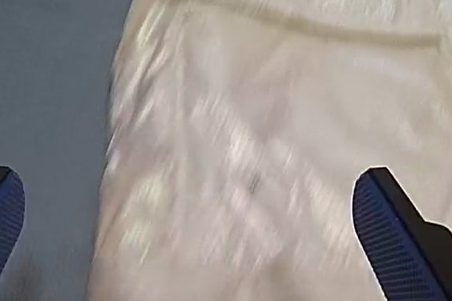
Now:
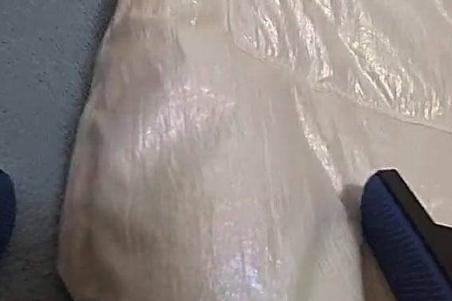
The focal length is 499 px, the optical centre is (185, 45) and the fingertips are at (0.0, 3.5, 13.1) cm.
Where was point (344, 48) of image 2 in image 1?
[292, 224]
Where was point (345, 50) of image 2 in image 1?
[292, 226]
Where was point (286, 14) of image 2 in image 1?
[232, 215]
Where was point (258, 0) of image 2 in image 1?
[205, 211]
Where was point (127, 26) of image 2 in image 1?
[97, 265]
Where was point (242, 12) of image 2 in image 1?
[189, 228]
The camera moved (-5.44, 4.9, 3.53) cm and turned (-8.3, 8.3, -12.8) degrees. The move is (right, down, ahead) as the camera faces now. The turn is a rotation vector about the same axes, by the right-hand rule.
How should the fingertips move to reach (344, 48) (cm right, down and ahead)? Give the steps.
Match in image 1: (292, 224)
Lens distortion: noticeable, but triangulation still works here
Without the rotation = (292, 224) rotated by (8.3, -8.3, 12.8) degrees = (184, 155)
Shift in x = 184 - 344 = -160 px
Pixels from centre = 184 - 185 = -1 px
Depth = (focal length · move right - pixels from centre · move ahead) / shift = (499 · (-5.44) - (-1) · 3.53) / (-160) = (-2714.56 - (-3.53)) / (-160) = -2711.03 / (-160) = 16.9 cm
Right of the camera ≈ 5.6 cm
Down from the camera ≈ 0.1 cm
Offset = (right, down, depth) - fingertips = (5.6, 0.1, 16.9) - (0.0, 3.5, 13.1) = (5.6, -3.4, 3.8) cm
Would closing now pinch that exact spot? no
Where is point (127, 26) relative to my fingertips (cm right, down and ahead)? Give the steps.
Match in image 1: (97, 265)
Lens distortion: noticeable, but triangulation still works here
Without the rotation = (97, 265) rotated by (8.3, -8.3, 12.8) degrees = (-12, 159)
Shift in x = -12 - 127 = -139 px
Pixels from centre = -12 - 185 = -197 px
Depth = (focal length · move right - pixels from centre · move ahead) / shift = (499 · (-5.44) - (-197) · 3.53) / (-139) = (-2714.56 - (-695.41)) / (-139) = -2019.15 / (-139) = 14.5 cm
Right of the camera = (x - centre x) · depth / focal length = (127 - 185) · 14.5 / 499 = -1.7 cm
Down from the camera = (y - centre y) · depth / focal length = (26 - 45) · 14.5 / 499 = -0.6 cm
Offset = (right, down, depth) - fingertips = (-1.7, -0.6, 14.5) - (0.0, 3.5, 13.1) = (-1.7, -4.1, 1.4) cm
Would closing now pinch that exact spot? no
